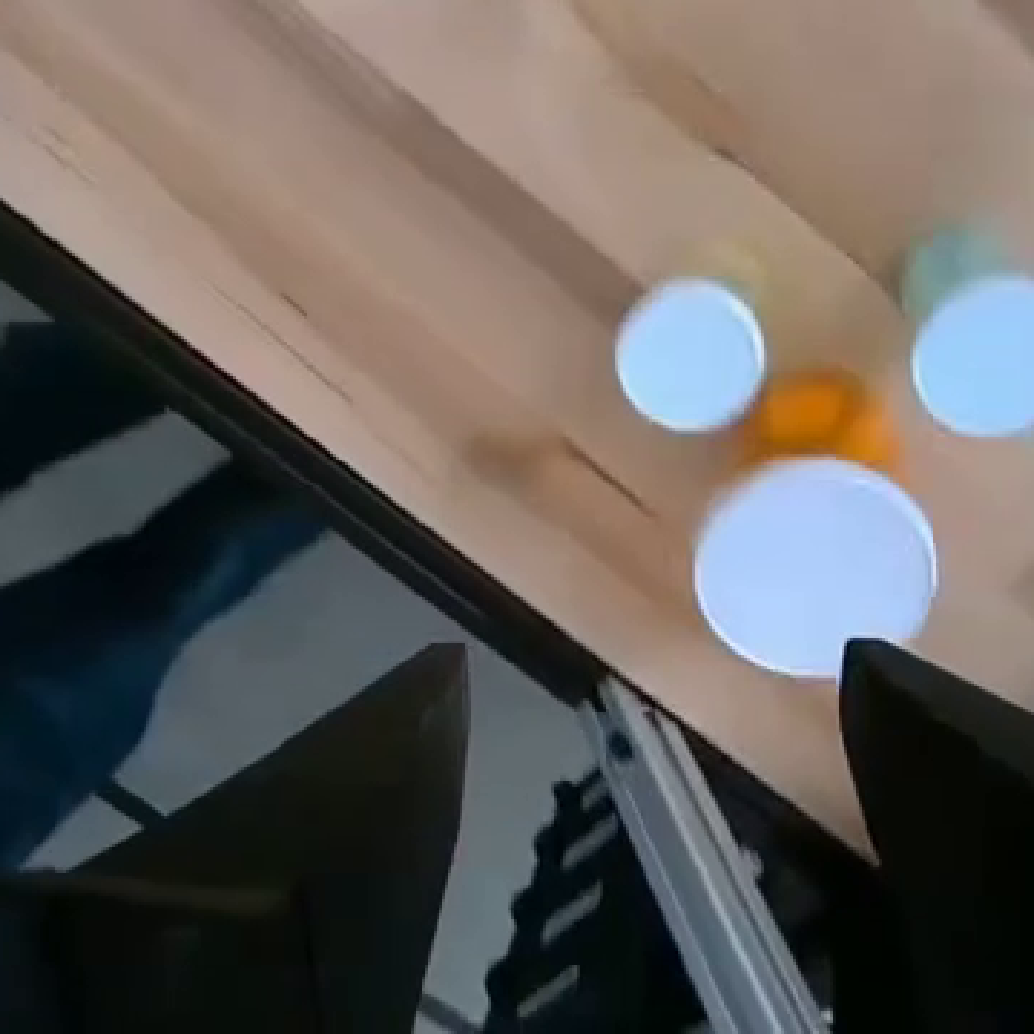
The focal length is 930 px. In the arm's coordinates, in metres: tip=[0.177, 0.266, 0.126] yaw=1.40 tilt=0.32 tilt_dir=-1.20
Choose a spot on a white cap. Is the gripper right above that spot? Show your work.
White cap: pixel (820, 544)
Where the gripper would land: (780, 321)
Error right in the picture ≈ 0.016 m
Error up in the picture ≈ -0.021 m
Picture right, in the arm's axes = (cos(yaw), sin(yaw)) = (cos(1.40), sin(1.40)) = (0.170, 0.985)
Picture up, in the arm's axes = (-sin(yaw), cos(yaw)) = (-0.985, 0.170)
Move = error right · picture right + error up · picture up = 0.016 · (0.170, 0.985) + (-0.021) · (-0.985, 0.170) = (0.023, 0.012) m
Target = tip + move = (0.177, 0.266) + (0.023, 0.012) = (0.200, 0.278) m
Length of the move = √(0.023² + 0.012²) = 0.026 m
Lined up (within 0.02 m)? 0.026 ≥ 0.02, so no
